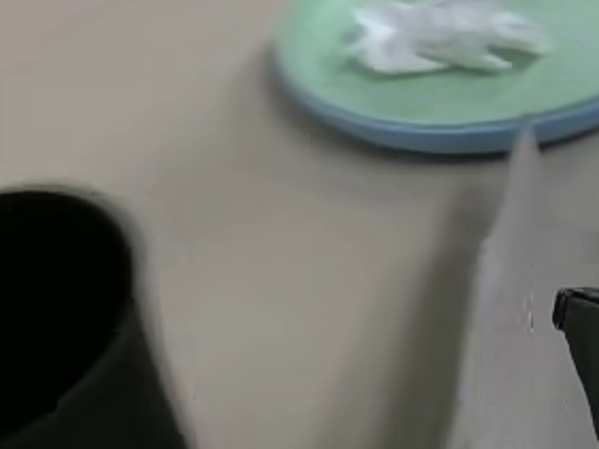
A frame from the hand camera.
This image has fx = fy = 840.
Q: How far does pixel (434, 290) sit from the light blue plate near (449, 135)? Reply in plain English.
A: It comes to 6.7 centimetres.
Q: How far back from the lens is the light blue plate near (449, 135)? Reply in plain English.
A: Maybe 32.1 centimetres.
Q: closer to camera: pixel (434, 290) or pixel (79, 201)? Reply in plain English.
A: It looks like pixel (79, 201) is nearer.
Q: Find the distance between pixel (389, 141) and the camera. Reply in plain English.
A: 33.5 centimetres.
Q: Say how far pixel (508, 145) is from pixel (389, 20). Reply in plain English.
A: Roughly 10.1 centimetres.
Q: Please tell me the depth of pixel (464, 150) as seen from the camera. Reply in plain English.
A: Close to 32.5 centimetres.
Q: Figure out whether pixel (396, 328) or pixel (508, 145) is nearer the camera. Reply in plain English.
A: Pixel (396, 328), it seems.
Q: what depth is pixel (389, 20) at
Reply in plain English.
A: Pixel (389, 20) sits about 39.2 centimetres away.
